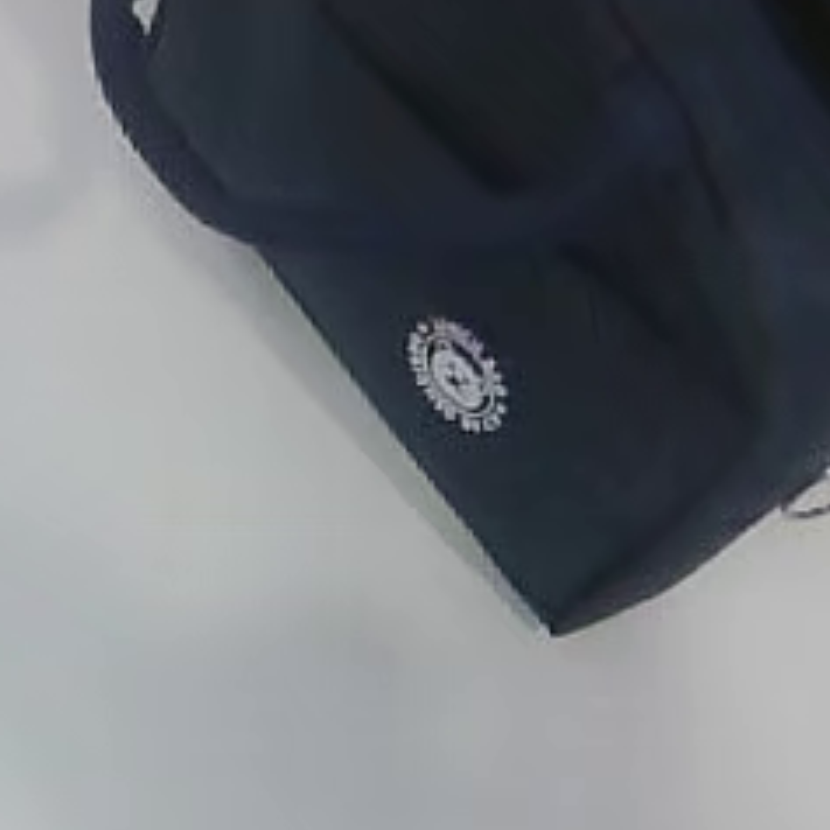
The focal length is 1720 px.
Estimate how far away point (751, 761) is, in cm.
50.0
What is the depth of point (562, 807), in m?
0.49
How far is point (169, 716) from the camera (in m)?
0.48
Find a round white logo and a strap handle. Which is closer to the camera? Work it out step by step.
Round white logo: pixel (450, 362), depth ~ 45.0 cm
Strap handle: pixel (635, 138), depth ~ 34.4 cm
Compare the depths: 34.4 < 45.0
Closer: strap handle
